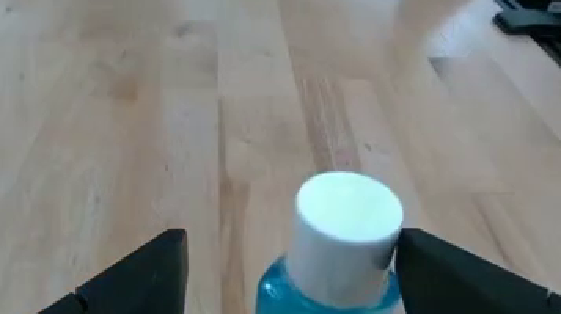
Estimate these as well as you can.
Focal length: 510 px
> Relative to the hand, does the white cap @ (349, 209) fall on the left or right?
Right.
